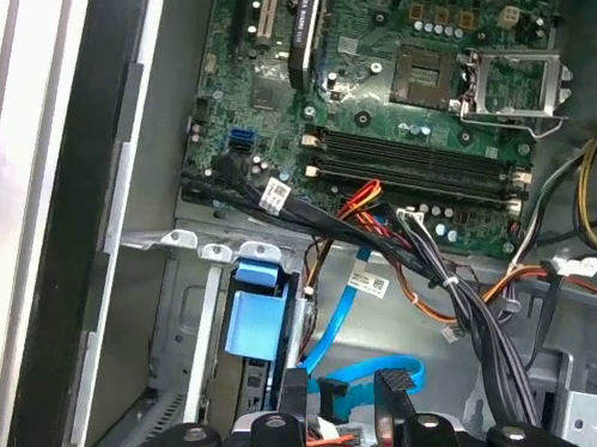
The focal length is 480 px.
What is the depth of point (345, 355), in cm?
35.5
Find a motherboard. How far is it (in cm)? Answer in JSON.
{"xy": [381, 47], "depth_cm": 34.3}
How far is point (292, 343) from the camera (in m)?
0.208
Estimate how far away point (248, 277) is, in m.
0.195
